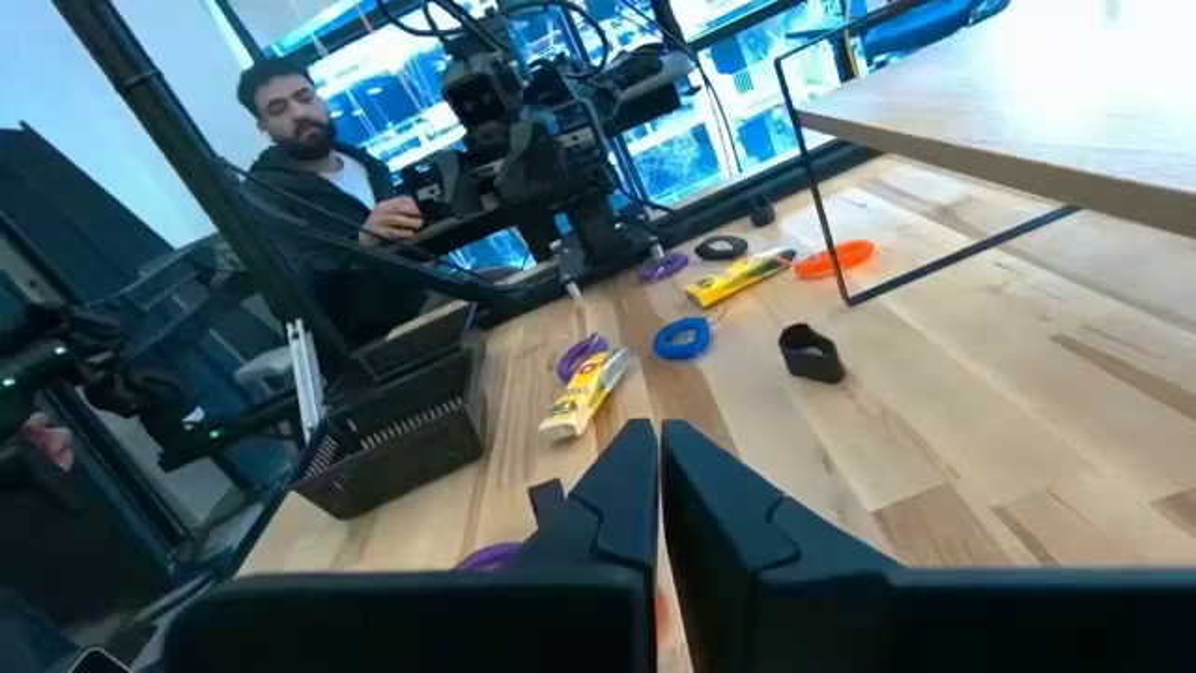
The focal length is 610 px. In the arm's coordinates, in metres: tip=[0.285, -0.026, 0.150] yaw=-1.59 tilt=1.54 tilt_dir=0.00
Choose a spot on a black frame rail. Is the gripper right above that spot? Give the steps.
Black frame rail: pixel (998, 236)
Going straight down, the gripper lands: below the picture
Error right in the picture ≈ 0.230 m
Error up in the picture ≈ 0.335 m
Picture right, in the arm's axes = (cos(yaw), sin(yaw)) = (cos(-1.59), sin(-1.59)) = (-0.019, -1.000)
Picture up, in the arm's axes = (-sin(yaw), cos(yaw)) = (1.000, -0.019)
Move = error right · picture right + error up · picture up = 0.230 · (-0.019, -1.000) + 0.335 · (1.000, -0.019) = (0.331, -0.236) m
New position = tip + move = (0.285, -0.026) + (0.331, -0.236) = (0.616, -0.262) m
Length of the move = √(0.331² + (-0.236)²) = 0.407 m
Lined up (within 0.02 m)? 0.407 ≥ 0.02, so no
